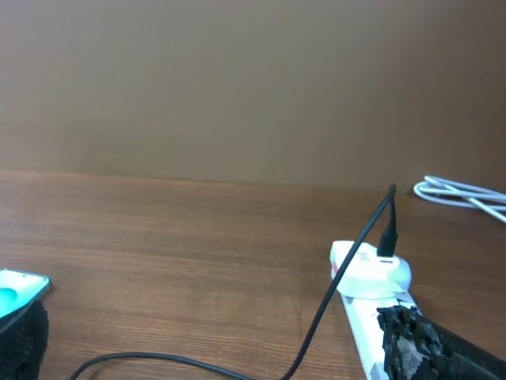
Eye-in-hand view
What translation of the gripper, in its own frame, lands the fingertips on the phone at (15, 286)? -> 21.1 centimeters to the left, 16.8 centimeters down, 21.6 centimeters forward
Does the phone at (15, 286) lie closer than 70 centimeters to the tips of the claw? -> yes
